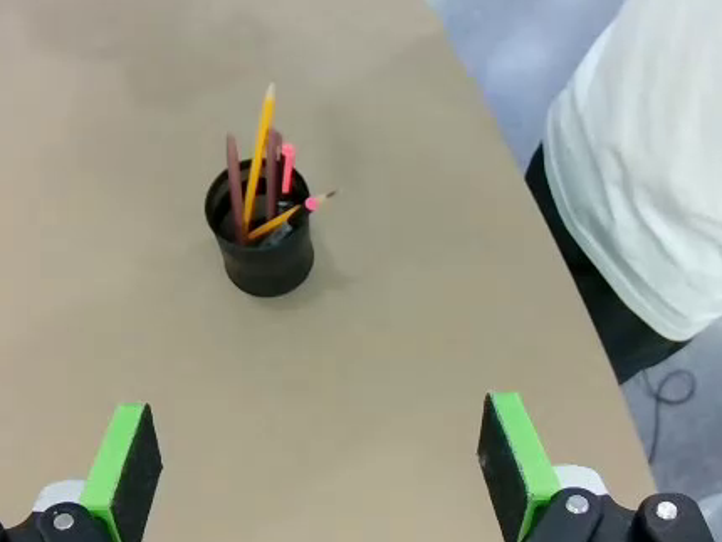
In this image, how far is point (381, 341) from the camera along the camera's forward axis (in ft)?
1.72

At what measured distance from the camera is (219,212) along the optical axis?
0.47 meters

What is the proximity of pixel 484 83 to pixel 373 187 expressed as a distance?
1.47 m

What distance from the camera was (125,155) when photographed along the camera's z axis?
0.59 meters

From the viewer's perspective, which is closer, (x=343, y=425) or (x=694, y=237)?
(x=343, y=425)

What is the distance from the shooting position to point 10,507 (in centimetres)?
44.3

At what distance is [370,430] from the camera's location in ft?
1.61

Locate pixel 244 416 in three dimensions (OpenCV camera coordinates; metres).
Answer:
(-0.096, 0.122, 0.492)

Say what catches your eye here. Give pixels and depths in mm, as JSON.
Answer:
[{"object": "holder", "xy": [262, 235], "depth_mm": 497}]

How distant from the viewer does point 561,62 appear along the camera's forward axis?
195.1 cm

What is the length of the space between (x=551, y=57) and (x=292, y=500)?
1.90 meters

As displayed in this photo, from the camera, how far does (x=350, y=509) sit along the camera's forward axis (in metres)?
0.46

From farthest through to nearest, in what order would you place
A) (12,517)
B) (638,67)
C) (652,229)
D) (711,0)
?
(652,229) > (638,67) > (12,517) > (711,0)

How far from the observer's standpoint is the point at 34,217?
0.56m

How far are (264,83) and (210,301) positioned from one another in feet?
0.84

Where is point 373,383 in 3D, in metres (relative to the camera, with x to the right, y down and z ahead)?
(0.011, 0.095, 0.508)

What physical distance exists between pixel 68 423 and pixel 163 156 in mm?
282
